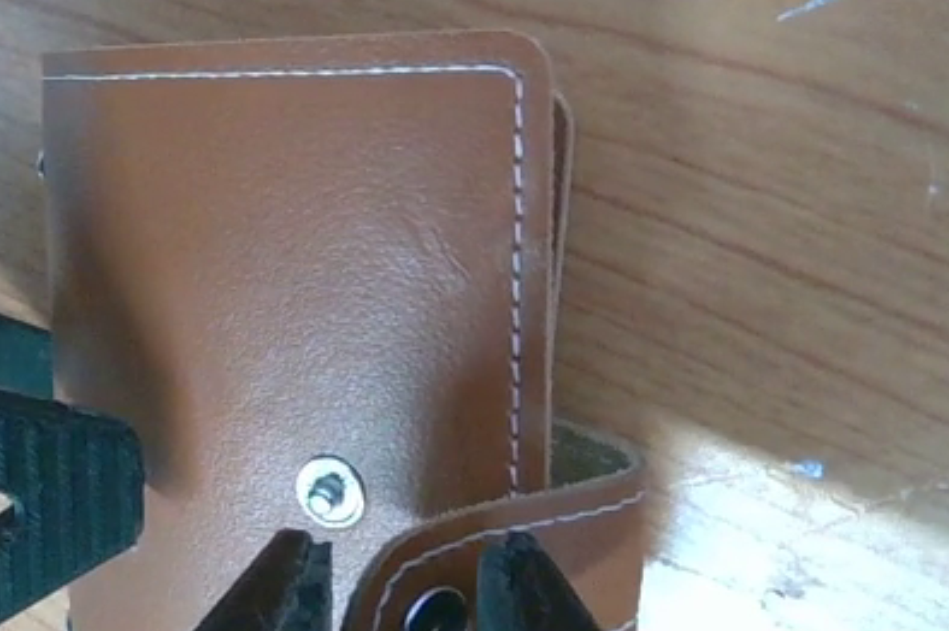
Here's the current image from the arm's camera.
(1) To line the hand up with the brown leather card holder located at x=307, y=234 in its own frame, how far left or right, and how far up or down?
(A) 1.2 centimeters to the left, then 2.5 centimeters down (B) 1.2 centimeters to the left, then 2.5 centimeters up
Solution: (B)
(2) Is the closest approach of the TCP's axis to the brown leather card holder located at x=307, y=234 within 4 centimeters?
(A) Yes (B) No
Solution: (A)
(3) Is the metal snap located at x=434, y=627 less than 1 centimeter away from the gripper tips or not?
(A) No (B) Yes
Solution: (A)
